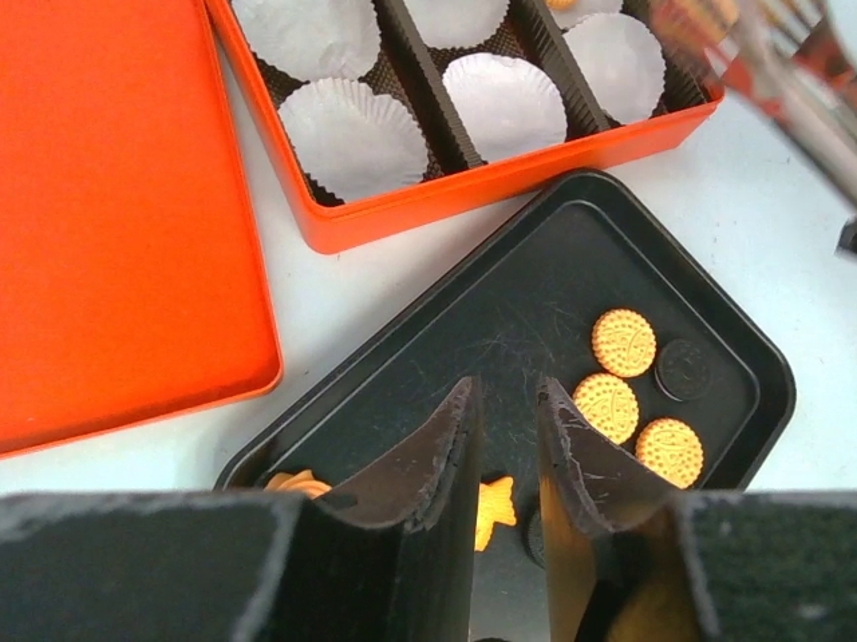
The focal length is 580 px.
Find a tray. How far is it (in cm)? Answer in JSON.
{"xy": [580, 257], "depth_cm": 41.8}
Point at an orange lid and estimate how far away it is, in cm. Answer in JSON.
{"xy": [111, 327], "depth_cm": 31.0}
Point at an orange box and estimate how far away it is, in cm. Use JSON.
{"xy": [339, 226], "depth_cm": 32.8}
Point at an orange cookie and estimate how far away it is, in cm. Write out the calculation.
Location: (623, 341)
Endpoints: (624, 309), (624, 377)
Size in the image = 377 − 309 = 68 px
True size ≈ 4.8 cm
Distance from the camera = focal length × true size ÷ size in the image = 580 × 4.8 ÷ 68 = 40.9 cm
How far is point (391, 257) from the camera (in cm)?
37.4
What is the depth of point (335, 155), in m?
0.37
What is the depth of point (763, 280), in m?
0.47
